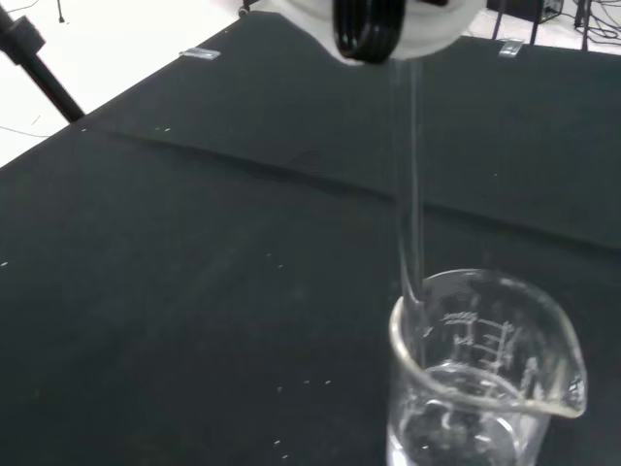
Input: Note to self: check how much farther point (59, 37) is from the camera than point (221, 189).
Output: 245.3 centimetres.
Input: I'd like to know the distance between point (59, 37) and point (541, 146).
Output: 295.8 centimetres.
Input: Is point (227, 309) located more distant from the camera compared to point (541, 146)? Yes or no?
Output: No.
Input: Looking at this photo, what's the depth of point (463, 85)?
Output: 59.2 centimetres.
